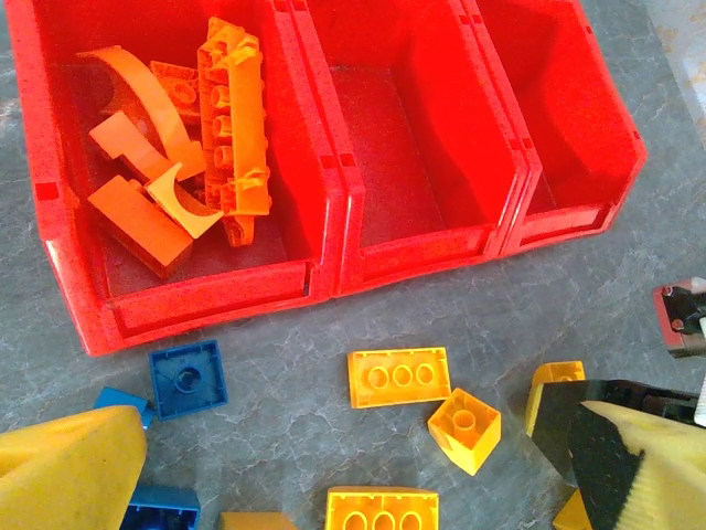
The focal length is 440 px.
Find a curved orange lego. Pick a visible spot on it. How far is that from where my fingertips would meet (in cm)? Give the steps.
Where the fingertips would meet: at (353, 426), depth ≈ 9.4 cm
Curved orange lego: at (140, 96), depth ≈ 20.7 cm
Forward = object depth − fingertip depth = 20.7 − 9.4 = 11.3 cm
Right of the fingertips ≈ -10.1 cm
Down from the fingertips ≈ -11.6 cm
Distance = √(forward² + right² + down²) = √(11.3² + (-10.1)² + (-11.6)²) = 19.1 cm
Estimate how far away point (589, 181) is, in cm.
33.6
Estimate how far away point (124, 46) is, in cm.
23.3
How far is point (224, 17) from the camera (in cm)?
23.5
